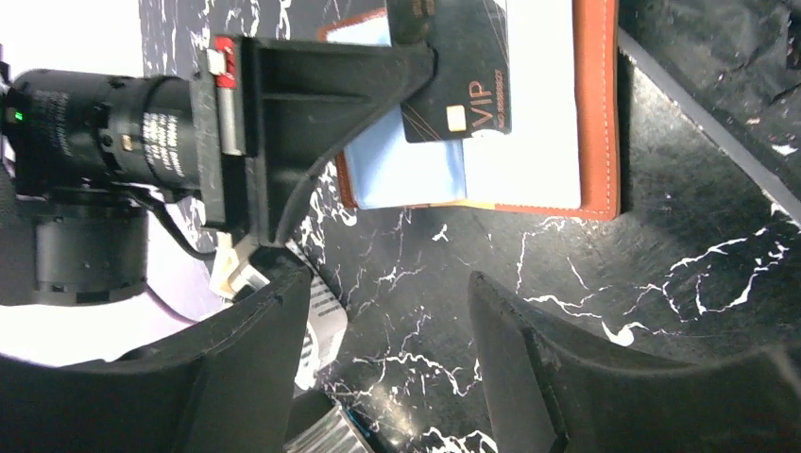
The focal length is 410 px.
**Treating the image as a 2D array with row 0 at the bottom, is the dark credit card marked VIP @ x=463, y=80 in a lower-numbered row than the sleeves @ x=529, y=151?
Options: yes | no**
no

**If the sleeves @ x=529, y=151 were slid straight up to the top edge of the photo, would it still be in the right half?
Options: no | yes**
yes

**In pixel coordinates where y counts downward from the top row, which of the dark credit card marked VIP @ x=463, y=80 or the sleeves @ x=529, y=151 has the larger y value?
Options: the sleeves | the dark credit card marked VIP**
the sleeves

